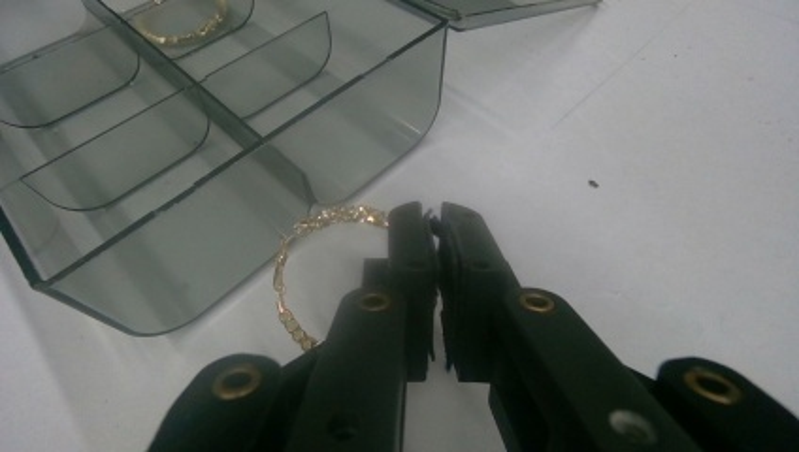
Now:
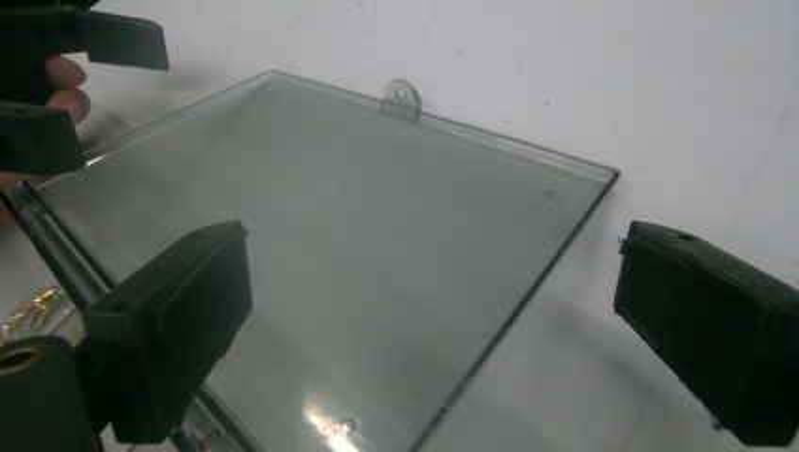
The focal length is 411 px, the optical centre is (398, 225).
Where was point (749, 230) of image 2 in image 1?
[671, 33]
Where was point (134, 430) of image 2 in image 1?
on the gripper
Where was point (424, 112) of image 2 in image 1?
out of view
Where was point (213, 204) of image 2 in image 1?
out of view
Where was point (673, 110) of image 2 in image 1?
out of view
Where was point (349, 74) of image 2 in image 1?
out of view
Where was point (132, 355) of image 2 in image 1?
on the gripper
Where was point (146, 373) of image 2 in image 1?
on the gripper
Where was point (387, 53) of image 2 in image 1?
out of view
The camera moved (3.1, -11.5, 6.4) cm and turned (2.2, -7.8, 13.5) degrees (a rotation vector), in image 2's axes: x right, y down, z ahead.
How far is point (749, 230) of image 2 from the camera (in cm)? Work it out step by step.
Same point in image 1: (671, 33)
Lens distortion: small
With the camera's turn undone = (671, 33) rotated by (-2.2, 7.8, -13.5) degrees = (695, -35)
Disparity in y = -35 - 230 = -265 px
Pixels from centre = -35 - 225 = -260 px
Depth = (focal length · move down - pixels from centre · move ahead) / disparity = (411 · (-11.5) - (-260) · 6.4) / (-265) = (-4726.5 - (-1664)) / (-265) = -3062.5 / (-265) = 11.6 cm
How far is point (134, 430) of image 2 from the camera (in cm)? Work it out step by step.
Same point in image 1: it moves with the camera, so can't triangulate
Depth by eye ≈ 5.9 cm
